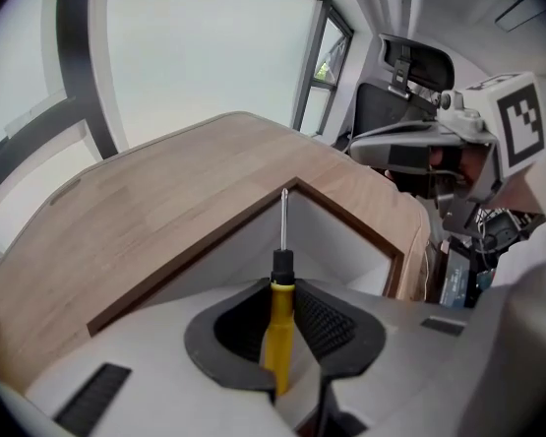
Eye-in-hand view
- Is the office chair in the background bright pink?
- No, the office chair in the background is black.
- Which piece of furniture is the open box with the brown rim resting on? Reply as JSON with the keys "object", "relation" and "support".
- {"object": "open box with brown rim", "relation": "on", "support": "table"}
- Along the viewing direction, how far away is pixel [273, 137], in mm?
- 413 millimeters.
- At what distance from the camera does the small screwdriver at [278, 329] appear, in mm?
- 103 millimeters.
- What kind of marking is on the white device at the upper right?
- A black and white square marker
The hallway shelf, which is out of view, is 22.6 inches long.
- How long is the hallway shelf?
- 22.6 inches
